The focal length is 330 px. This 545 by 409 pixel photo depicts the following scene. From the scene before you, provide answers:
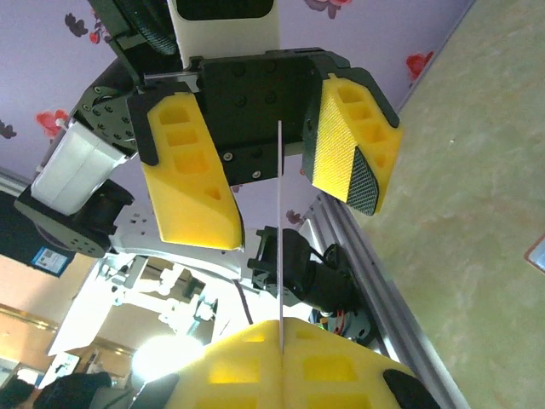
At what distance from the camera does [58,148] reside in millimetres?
314

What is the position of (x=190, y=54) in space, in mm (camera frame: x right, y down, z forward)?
(-39, -70, 153)

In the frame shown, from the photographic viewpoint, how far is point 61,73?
2.100 ft

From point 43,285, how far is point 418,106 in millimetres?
3618

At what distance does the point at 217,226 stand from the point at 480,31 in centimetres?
55.1

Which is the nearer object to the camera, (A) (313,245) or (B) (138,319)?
(A) (313,245)

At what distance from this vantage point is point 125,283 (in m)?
0.932

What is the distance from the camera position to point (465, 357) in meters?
0.280

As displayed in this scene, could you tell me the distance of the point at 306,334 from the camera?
80mm

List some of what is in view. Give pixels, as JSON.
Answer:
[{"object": "card", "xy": [280, 213]}]

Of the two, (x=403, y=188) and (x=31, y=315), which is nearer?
(x=403, y=188)

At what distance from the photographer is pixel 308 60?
6.23 inches

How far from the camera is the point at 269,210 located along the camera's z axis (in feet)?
2.563

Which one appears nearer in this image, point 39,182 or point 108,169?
point 108,169

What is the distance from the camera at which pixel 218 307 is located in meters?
1.167

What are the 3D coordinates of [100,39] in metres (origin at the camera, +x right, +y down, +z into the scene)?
(-0.328, -0.312, 0.619)

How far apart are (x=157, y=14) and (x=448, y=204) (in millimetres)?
348
